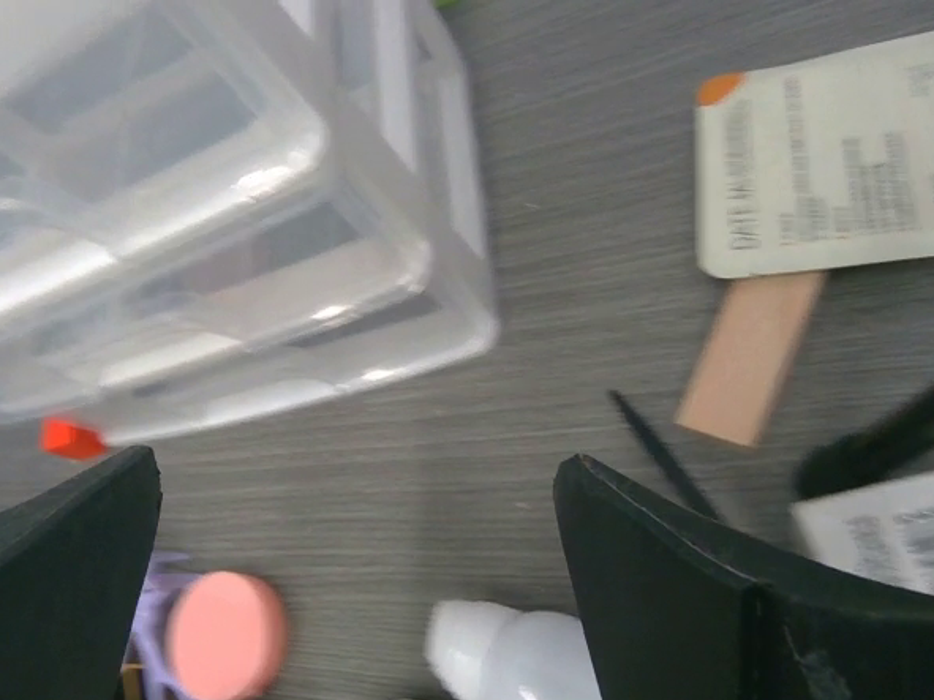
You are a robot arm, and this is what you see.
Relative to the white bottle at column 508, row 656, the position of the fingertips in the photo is higher.
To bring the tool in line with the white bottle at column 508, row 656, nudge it right.
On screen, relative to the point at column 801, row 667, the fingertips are higher.
